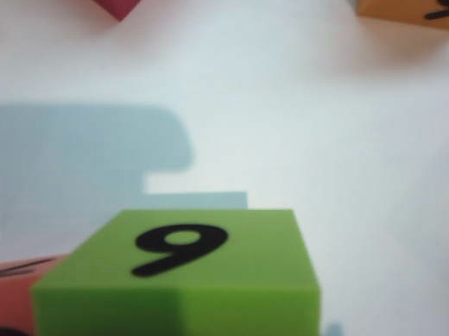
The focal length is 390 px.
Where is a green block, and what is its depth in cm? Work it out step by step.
Pixel: (179, 292)
Edge pixels: (32, 293), (319, 293)
Apparent span = 319 - 32 = 287 px
Actual span ≈ 4.9 cm
Distance = focal length * actual span / apparent span = 390 * 4.9 / 287 = 6.7 cm
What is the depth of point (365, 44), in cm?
17.1
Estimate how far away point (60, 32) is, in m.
0.154
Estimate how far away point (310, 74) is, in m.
0.167
